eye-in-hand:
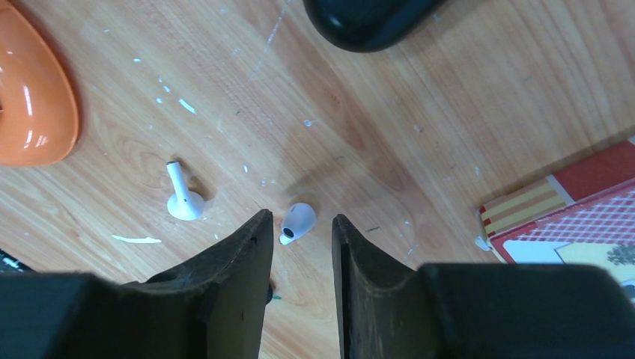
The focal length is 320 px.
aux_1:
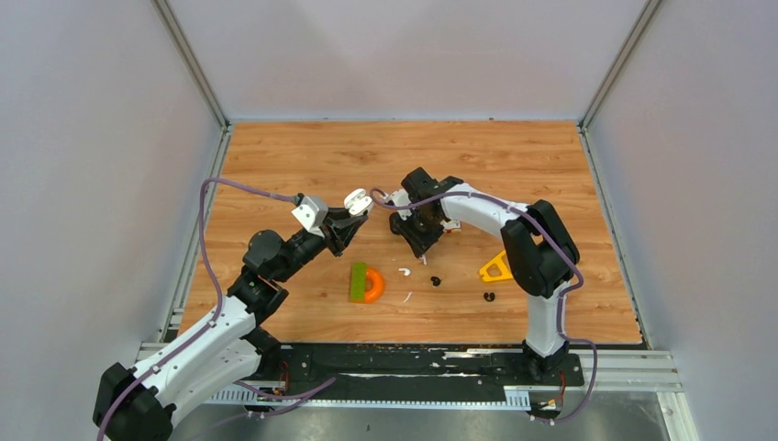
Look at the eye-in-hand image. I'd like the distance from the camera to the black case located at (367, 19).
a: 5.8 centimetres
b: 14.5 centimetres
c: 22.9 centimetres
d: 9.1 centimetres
d
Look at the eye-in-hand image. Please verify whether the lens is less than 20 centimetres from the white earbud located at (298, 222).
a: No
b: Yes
b
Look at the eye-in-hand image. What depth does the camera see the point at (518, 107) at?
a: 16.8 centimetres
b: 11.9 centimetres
b
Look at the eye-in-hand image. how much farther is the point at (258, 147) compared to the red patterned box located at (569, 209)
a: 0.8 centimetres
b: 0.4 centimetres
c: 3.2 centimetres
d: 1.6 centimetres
c
